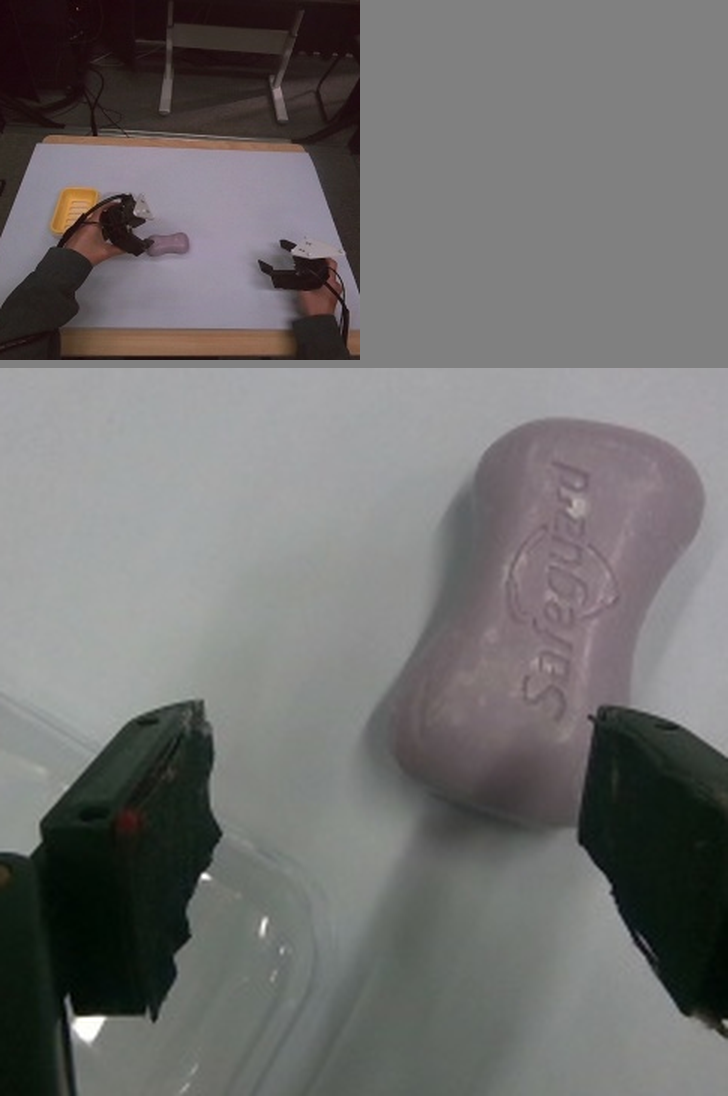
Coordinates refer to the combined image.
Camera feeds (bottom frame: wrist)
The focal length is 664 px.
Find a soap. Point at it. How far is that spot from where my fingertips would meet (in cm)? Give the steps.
Where the fingertips would meet: at (394, 775), depth ~ 11.4 cm
Soap: at (546, 622), depth ~ 13.2 cm
Forward = object depth - fingertip depth = 13.2 - 11.4 = 1.8 cm
Right of the fingertips ~ 3.2 cm
Down from the fingertips ~ -2.9 cm
Straight-line distance = sqrt(forward**2 + right**2 + down**2) = sqrt(1.8**2 + 3.2**2 + (-2.9)**2) = 4.7 cm
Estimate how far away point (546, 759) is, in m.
0.129
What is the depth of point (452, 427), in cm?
18.4
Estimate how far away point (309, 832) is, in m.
0.163
